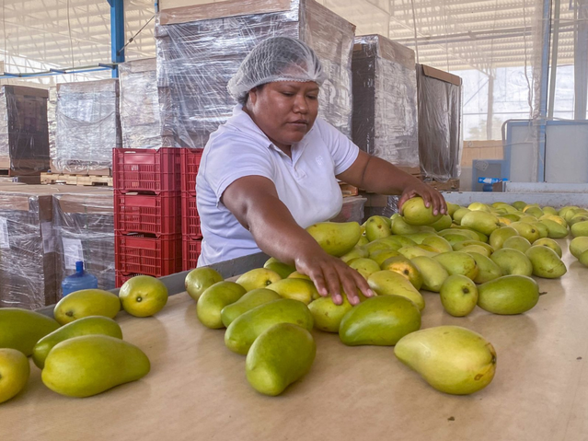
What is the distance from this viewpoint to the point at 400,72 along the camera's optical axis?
494 cm

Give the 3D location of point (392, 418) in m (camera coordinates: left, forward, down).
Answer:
(-0.15, 0.82, 0.30)

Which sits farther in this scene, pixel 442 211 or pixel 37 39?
pixel 37 39

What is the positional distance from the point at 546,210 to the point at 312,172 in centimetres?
131

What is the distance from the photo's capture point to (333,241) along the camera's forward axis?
1.59 metres

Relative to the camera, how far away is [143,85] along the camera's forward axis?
510 centimetres

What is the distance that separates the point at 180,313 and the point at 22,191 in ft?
13.9

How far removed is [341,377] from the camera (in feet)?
3.19

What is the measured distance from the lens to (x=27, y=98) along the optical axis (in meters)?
6.75

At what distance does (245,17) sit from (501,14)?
632 cm

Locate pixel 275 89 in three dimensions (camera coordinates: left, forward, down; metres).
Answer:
(0.07, 2.18, -0.53)

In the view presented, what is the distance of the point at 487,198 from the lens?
11.4 ft

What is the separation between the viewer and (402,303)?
112cm

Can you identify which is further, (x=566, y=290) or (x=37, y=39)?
(x=37, y=39)

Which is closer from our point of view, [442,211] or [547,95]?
[442,211]

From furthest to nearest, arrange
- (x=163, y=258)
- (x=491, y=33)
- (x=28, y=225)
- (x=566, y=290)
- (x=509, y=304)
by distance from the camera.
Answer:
(x=491, y=33)
(x=28, y=225)
(x=163, y=258)
(x=566, y=290)
(x=509, y=304)

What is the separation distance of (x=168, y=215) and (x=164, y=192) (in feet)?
0.56

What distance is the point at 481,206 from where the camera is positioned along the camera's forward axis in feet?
8.42

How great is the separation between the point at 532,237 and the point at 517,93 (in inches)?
274

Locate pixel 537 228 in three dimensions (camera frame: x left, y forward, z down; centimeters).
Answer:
(-102, 223, 3)

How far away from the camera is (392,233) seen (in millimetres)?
2087

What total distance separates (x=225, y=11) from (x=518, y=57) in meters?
5.92

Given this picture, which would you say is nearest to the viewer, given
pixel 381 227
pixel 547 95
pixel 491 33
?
pixel 381 227
